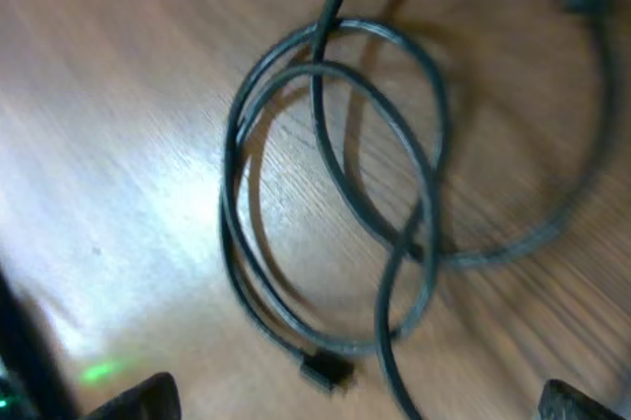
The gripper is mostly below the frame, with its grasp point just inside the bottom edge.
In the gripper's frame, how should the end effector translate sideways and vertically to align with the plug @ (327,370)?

left by 17 millimetres, down by 71 millimetres

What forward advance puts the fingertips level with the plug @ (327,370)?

95 millimetres

